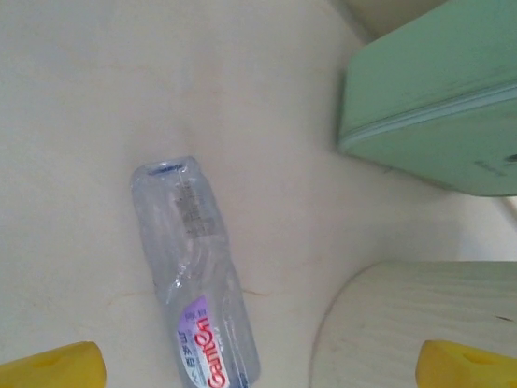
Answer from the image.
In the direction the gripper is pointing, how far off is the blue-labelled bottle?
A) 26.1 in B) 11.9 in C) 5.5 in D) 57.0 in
C)
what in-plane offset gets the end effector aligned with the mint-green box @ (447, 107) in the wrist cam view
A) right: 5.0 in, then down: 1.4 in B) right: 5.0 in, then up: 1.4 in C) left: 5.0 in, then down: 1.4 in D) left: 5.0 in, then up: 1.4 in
B)
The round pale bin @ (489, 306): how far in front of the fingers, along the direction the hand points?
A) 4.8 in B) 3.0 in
A)
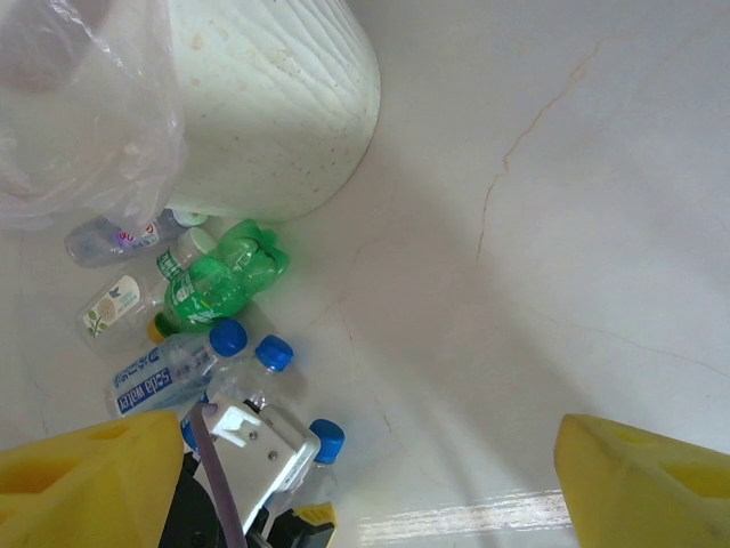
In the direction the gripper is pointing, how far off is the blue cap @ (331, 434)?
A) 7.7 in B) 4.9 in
A)
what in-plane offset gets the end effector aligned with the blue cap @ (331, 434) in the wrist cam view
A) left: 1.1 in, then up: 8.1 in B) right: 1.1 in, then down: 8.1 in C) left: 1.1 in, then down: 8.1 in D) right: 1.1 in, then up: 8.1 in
C)
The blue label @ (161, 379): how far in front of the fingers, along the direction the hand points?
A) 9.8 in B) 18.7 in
A)
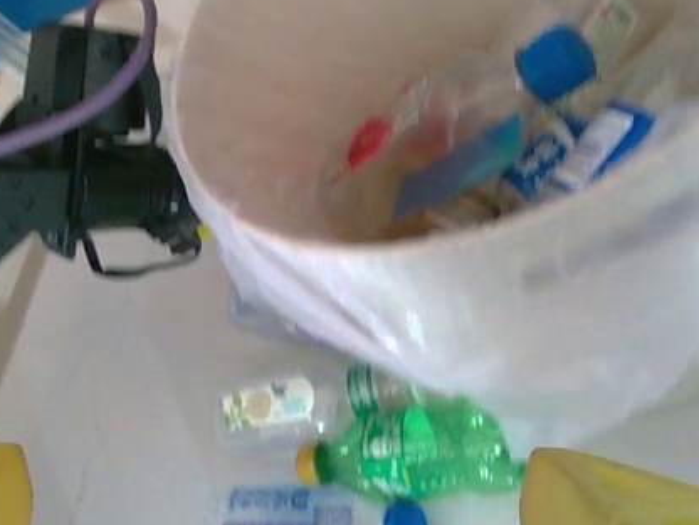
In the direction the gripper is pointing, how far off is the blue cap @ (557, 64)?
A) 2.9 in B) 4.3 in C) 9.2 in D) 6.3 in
C)
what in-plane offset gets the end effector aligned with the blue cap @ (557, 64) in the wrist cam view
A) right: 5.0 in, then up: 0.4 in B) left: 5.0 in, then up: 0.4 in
A)
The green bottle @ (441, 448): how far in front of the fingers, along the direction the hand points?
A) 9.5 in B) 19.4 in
A)
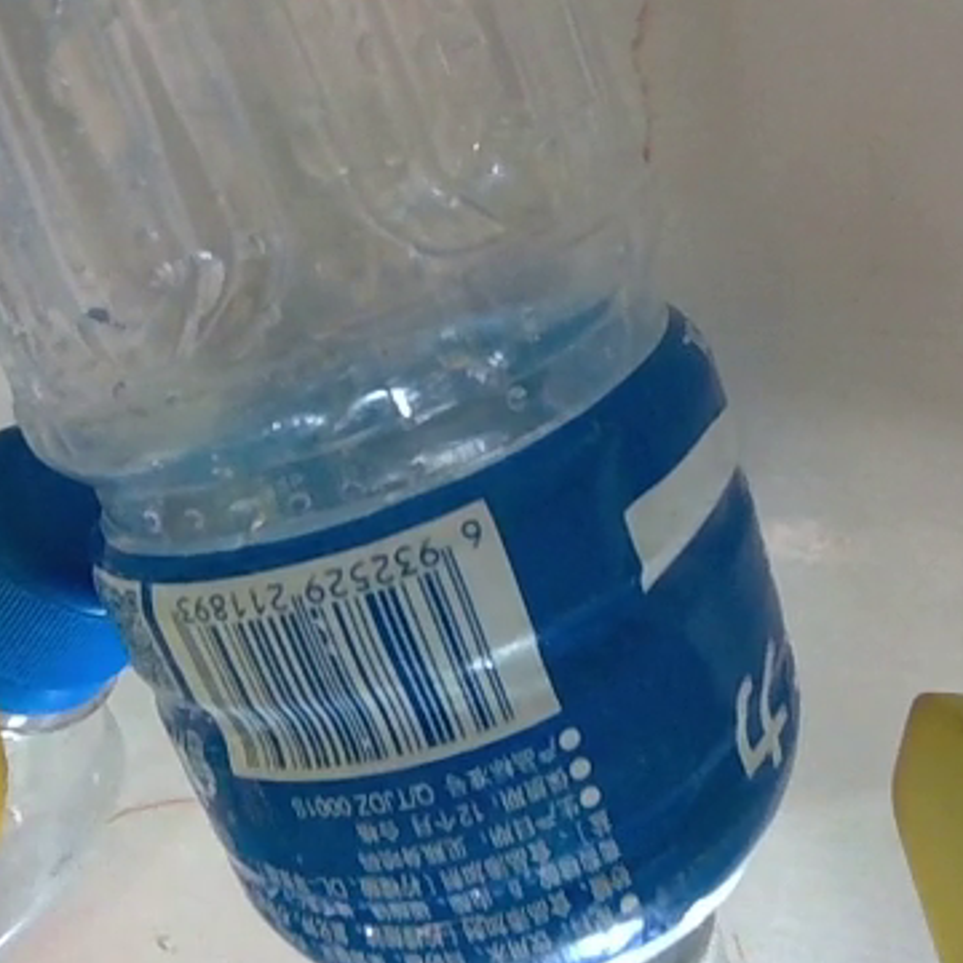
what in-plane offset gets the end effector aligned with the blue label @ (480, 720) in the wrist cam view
right: 0.1 in, then up: 0.5 in
